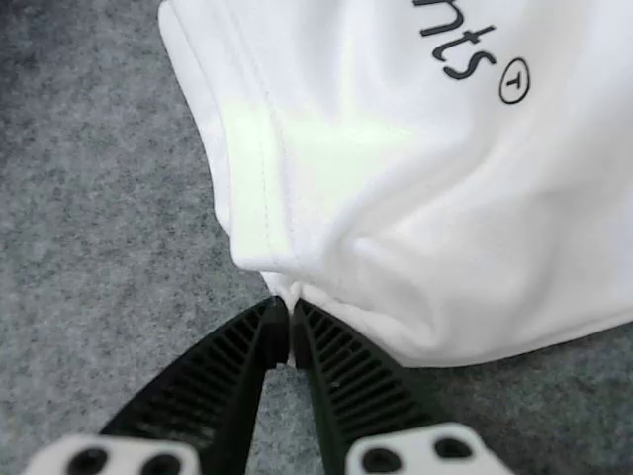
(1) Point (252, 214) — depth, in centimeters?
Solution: It's 12.7 centimeters away.
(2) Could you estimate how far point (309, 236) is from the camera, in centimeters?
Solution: It's 12.3 centimeters away.
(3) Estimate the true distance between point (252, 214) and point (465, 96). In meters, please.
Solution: 0.066 meters
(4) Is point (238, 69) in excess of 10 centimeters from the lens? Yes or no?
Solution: yes
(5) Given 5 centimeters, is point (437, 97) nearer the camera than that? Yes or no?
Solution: no
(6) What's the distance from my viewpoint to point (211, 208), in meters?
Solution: Roughly 0.141 meters.
